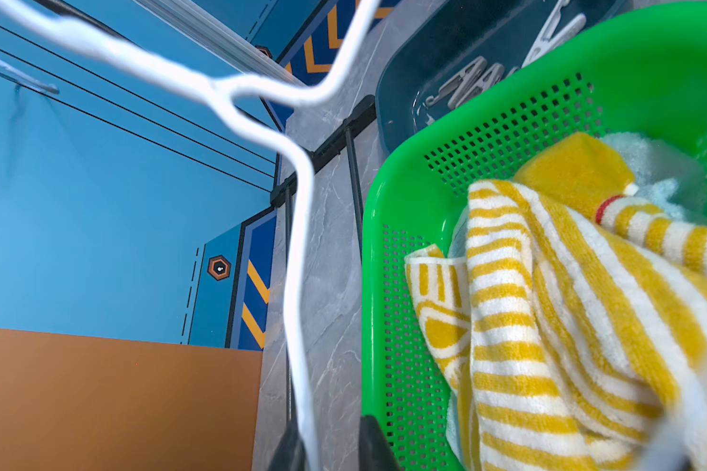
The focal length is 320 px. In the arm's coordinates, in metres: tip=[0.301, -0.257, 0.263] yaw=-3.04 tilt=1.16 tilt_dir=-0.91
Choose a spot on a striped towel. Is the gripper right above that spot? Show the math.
Striped towel: pixel (574, 322)
Where the gripper would land: (513, 422)
Offset right in the picture ≈ 0.036 m
Offset up in the picture ≈ 0.044 m
Picture right, in the arm's axes = (cos(yaw), sin(yaw)) = (cos(-3.04), sin(-3.04)) = (-0.995, -0.101)
Picture up, in the arm's axes = (-sin(yaw), cos(yaw)) = (0.101, -0.995)
Move = offset right * picture right + offset up * picture up = 0.036 * (-0.995, -0.101) + 0.044 * (0.101, -0.995) = (-0.031, -0.047) m
New position = tip + move = (0.301, -0.257) + (-0.031, -0.047) = (0.270, -0.304) m
Length of the move = sqrt((-0.031)^2 + (-0.047)^2) = 0.056 m
Lined up (within 0.02 m)? 0.056 >= 0.02, so no
